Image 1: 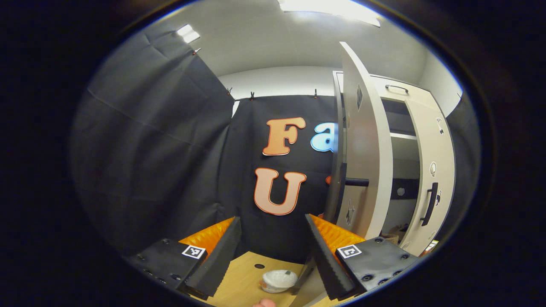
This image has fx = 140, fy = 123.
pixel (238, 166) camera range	92 centimetres
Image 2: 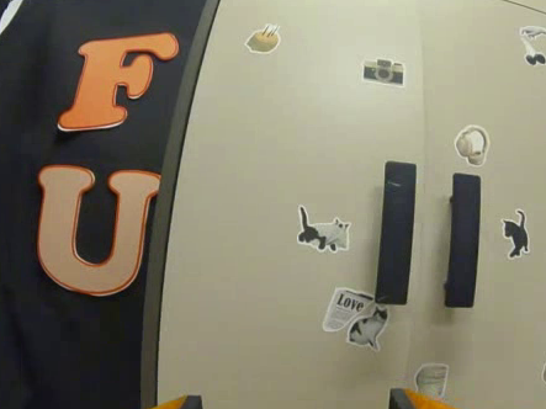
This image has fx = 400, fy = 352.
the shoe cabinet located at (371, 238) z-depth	39 centimetres
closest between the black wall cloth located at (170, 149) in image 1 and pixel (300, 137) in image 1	The black wall cloth located at (170, 149) in image 1
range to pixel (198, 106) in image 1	66 centimetres
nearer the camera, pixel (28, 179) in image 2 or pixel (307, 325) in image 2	Pixel (307, 325) in image 2
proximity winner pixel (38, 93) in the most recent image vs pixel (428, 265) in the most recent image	Pixel (428, 265) in the most recent image
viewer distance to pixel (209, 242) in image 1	8 centimetres
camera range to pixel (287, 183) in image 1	81 centimetres
